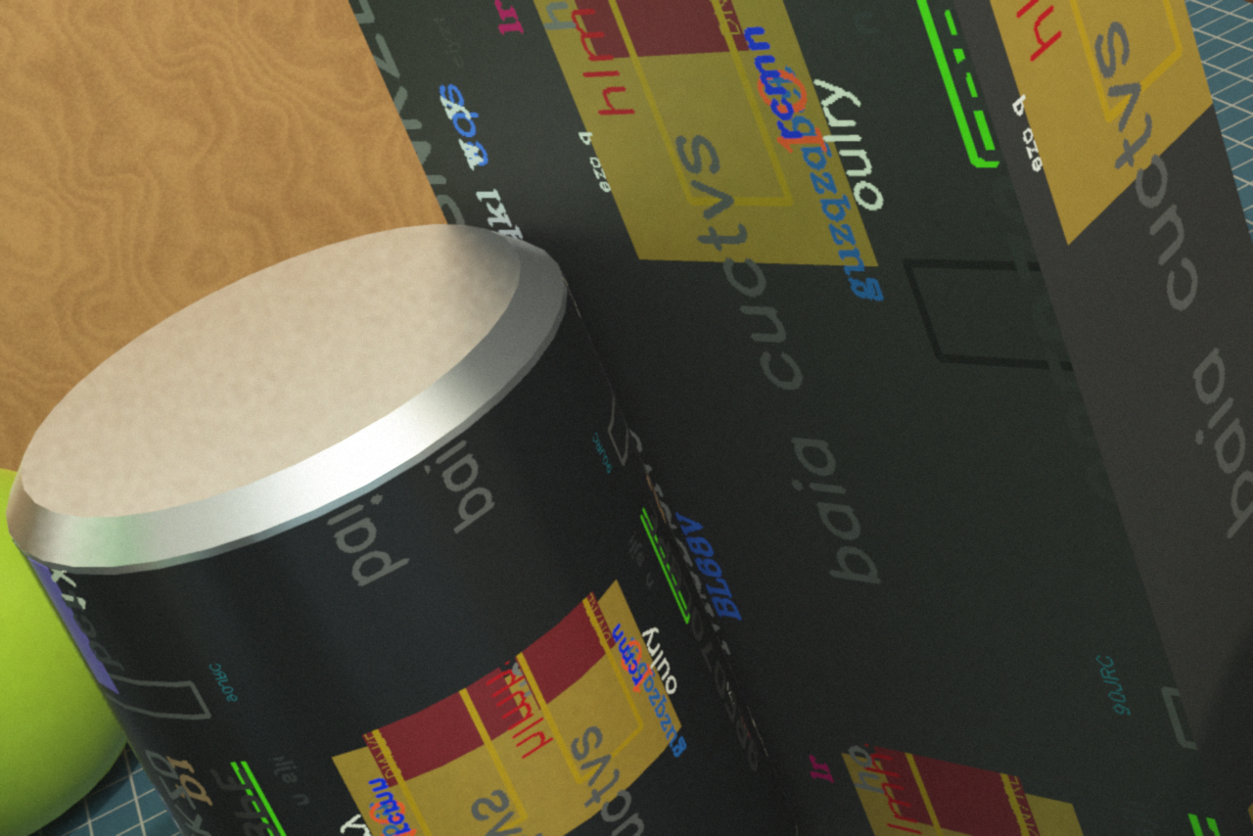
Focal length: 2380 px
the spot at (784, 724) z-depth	33.5 cm
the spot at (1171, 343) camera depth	27.1 cm
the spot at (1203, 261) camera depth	27.5 cm
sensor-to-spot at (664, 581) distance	29.5 cm
